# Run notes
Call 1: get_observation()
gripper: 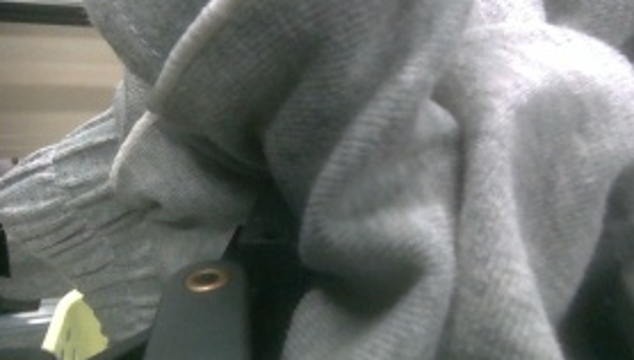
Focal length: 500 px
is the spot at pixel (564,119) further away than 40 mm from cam Yes
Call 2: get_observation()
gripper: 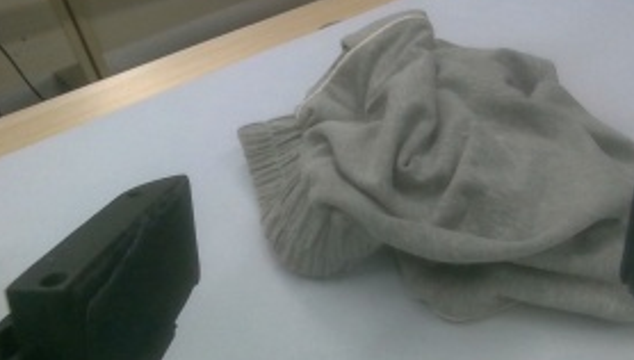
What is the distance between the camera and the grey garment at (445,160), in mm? 215 mm
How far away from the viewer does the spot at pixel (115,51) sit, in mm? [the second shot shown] 1467 mm
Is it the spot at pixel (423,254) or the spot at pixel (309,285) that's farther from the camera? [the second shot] The spot at pixel (309,285)
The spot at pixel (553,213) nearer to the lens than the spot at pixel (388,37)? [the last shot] Yes
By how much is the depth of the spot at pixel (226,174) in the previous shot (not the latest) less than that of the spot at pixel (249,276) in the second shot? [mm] 165 mm
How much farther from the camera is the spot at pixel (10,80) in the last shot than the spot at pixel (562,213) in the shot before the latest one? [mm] 1264 mm
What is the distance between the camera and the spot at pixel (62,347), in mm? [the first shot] 286 mm
